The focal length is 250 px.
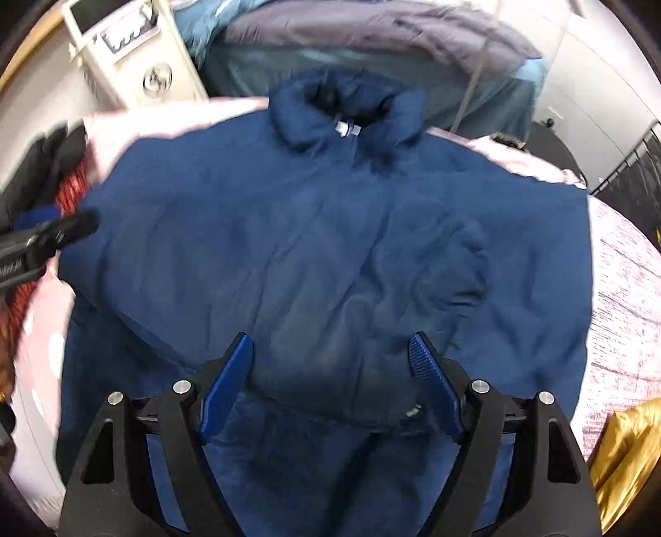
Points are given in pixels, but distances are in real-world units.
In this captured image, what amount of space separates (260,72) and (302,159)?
36.62 inches

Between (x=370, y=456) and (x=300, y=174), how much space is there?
0.228 meters

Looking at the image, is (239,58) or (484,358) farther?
(239,58)

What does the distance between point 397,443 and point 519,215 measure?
0.606 feet

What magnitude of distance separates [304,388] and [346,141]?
0.698ft

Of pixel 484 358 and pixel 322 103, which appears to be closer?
pixel 484 358

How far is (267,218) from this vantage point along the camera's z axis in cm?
18.7

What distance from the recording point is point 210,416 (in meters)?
0.064

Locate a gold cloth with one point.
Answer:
(628, 454)

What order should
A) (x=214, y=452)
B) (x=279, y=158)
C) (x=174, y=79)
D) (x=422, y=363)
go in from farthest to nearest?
1. (x=174, y=79)
2. (x=279, y=158)
3. (x=214, y=452)
4. (x=422, y=363)

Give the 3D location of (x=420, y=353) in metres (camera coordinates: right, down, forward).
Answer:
(0.041, 0.038, 0.104)

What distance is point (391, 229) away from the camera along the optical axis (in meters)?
0.169

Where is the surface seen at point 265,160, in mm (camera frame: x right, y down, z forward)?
(-59, -100, 217)

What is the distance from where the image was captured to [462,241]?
155mm

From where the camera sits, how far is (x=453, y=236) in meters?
0.157

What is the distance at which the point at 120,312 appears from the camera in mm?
161

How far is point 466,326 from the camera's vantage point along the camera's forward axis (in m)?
0.149

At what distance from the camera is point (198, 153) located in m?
0.222
